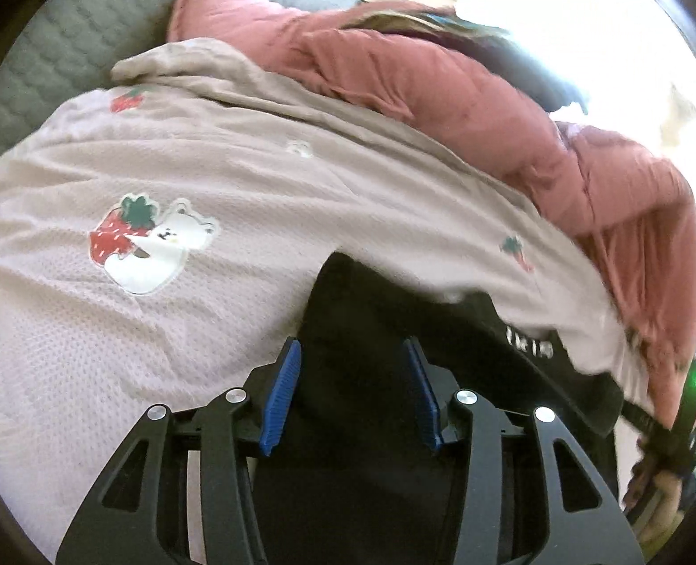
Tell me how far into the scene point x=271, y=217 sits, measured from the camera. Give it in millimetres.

201 millimetres

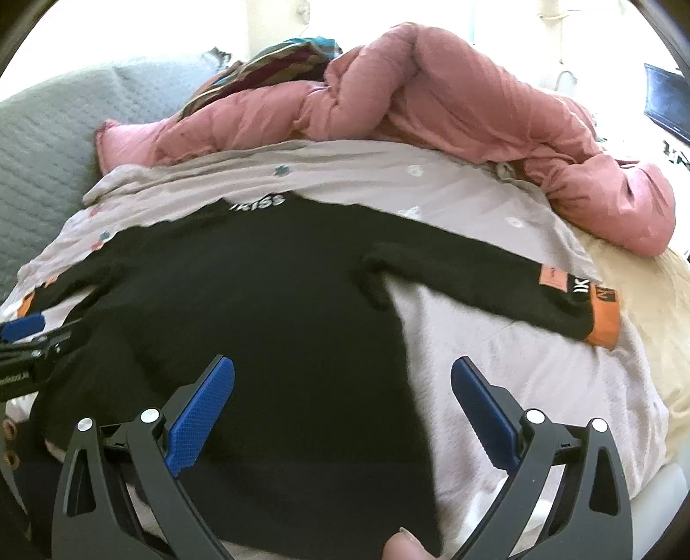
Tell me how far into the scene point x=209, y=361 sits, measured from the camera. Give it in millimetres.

189 millimetres

